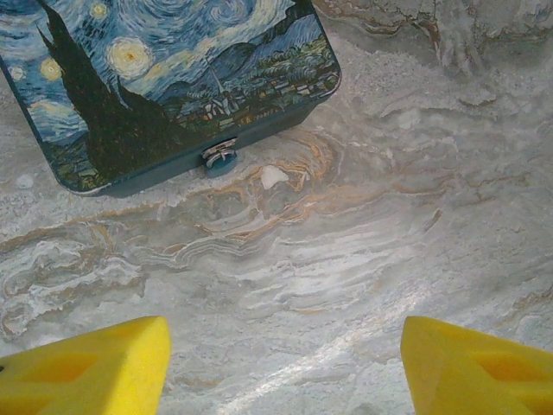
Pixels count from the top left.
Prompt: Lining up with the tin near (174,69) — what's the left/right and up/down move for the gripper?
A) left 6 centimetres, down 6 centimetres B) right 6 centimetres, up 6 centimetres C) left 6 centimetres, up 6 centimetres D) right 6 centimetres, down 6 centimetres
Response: C)

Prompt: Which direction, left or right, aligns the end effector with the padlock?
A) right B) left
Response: B)

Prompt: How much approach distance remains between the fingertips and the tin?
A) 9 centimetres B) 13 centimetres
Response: B)

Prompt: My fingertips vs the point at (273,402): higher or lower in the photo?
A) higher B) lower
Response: A)

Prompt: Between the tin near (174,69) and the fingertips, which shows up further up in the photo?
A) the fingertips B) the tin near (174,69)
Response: B)

